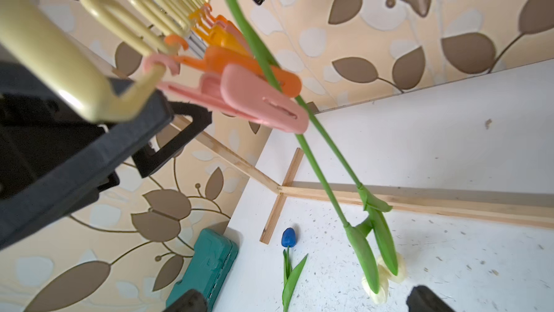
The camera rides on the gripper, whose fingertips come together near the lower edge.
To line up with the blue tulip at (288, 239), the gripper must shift left.
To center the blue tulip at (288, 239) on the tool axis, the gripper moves 3cm to the left and 23cm down.
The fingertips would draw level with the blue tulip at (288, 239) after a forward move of 31cm.
